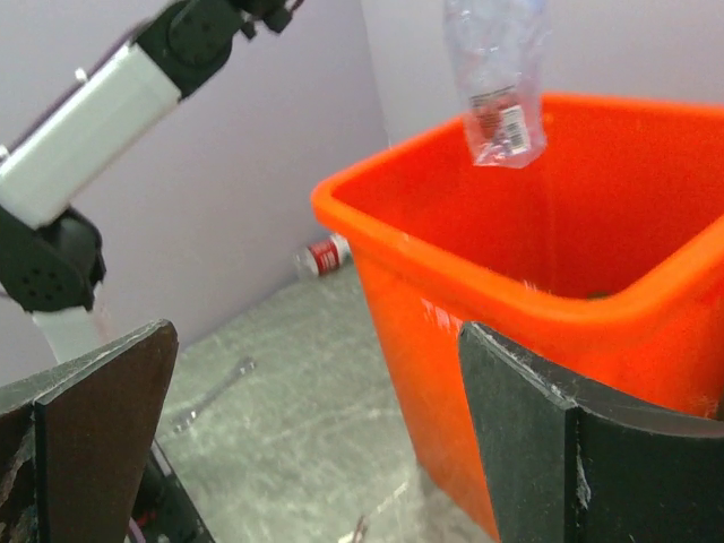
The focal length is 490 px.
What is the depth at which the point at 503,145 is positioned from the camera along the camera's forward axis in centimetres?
31.9

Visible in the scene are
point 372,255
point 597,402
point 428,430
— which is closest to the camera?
point 597,402

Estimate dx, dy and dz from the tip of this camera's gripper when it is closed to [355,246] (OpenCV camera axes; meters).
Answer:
(0.008, -0.040, 0.273)

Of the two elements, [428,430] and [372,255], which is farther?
[428,430]

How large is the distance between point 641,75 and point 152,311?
848 mm

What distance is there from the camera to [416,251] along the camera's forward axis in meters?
0.326

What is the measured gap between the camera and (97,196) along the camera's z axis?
0.756 m

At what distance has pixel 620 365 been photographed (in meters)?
0.298

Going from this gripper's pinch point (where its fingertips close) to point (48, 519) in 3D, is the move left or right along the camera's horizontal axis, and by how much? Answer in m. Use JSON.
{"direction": "left", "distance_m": 0.040}

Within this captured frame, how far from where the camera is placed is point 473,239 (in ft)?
1.869

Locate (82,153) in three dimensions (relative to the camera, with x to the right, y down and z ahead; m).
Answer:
(-0.227, -0.096, 0.383)

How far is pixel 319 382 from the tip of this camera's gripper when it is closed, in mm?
649

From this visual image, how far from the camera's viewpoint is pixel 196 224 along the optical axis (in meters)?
0.879

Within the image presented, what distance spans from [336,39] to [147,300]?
0.615 m

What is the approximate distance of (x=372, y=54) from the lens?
1.014m

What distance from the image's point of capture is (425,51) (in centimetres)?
91.2

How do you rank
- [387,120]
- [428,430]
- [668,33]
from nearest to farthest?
1. [428,430]
2. [668,33]
3. [387,120]

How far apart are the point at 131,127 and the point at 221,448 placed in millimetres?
494

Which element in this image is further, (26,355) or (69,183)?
(26,355)

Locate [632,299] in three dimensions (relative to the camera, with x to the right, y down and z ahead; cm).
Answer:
(13.3, 1.4, 24.7)

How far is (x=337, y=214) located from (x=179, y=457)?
50.8 cm

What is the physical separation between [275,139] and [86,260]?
555mm

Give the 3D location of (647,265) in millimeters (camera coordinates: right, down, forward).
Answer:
(289, -6, 511)

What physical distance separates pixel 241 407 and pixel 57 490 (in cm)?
71.6

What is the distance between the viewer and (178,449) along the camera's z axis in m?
0.717

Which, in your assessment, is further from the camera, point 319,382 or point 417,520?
point 319,382

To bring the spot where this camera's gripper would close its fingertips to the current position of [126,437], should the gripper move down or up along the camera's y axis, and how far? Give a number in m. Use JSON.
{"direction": "down", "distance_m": 0.021}
